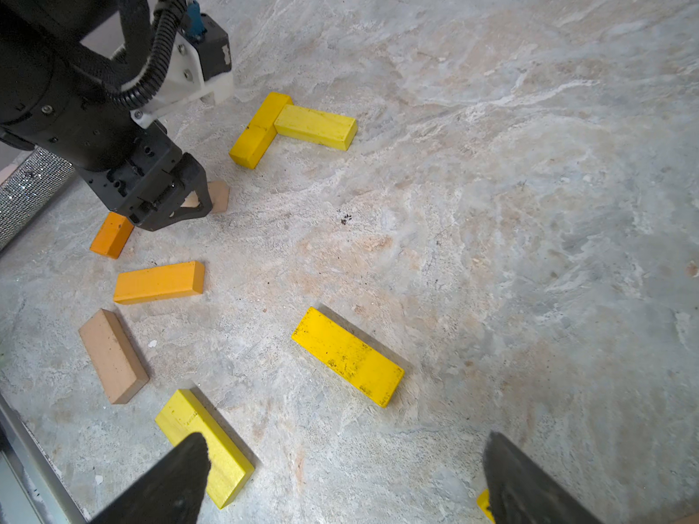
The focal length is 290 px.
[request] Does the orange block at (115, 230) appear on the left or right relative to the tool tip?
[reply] left
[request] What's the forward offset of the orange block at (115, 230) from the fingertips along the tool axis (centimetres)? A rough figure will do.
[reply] 26 cm
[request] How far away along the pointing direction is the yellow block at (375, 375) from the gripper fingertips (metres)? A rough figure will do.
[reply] 0.10 m
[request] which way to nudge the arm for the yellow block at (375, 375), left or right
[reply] right
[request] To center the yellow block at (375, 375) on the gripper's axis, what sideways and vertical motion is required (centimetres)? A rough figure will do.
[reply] right: 2 cm, down: 7 cm
